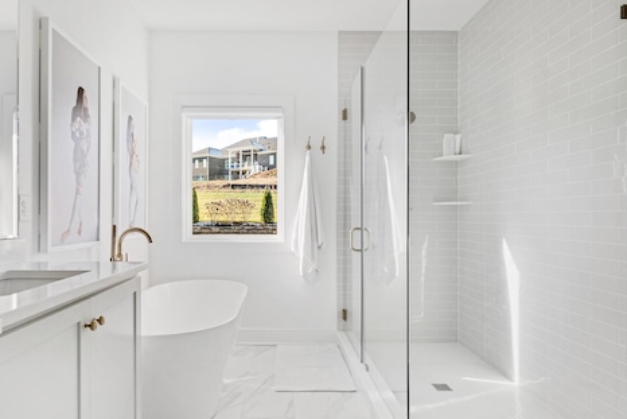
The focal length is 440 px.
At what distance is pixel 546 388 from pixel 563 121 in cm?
118

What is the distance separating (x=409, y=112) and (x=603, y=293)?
113 centimetres

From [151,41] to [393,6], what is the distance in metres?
1.92

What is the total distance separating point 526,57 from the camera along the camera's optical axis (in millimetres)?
2113

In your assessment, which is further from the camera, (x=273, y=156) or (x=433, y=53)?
(x=273, y=156)

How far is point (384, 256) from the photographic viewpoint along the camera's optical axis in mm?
2478

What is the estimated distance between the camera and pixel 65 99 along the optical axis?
2050mm

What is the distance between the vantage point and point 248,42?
3625 mm

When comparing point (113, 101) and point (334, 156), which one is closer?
point (113, 101)

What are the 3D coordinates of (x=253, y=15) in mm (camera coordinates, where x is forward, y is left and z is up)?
(3351, 458, 1456)

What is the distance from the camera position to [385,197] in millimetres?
2431

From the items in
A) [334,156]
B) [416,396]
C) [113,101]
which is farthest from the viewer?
[334,156]

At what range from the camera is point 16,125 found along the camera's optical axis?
5.49ft

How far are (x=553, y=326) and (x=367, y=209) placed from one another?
4.07ft

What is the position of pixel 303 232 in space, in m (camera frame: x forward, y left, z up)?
(3.50, 0.09, -0.18)

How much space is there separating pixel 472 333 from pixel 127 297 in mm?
1553

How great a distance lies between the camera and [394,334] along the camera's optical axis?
7.26 feet

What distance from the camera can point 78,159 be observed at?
7.22 feet

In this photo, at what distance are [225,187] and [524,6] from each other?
8.07 feet

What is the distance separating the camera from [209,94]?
11.8ft

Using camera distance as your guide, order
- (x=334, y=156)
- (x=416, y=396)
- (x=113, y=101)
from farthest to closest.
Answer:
(x=334, y=156), (x=113, y=101), (x=416, y=396)

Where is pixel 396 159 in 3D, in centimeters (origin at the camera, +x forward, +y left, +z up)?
(220, -40, 24)

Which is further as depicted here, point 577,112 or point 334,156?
point 334,156
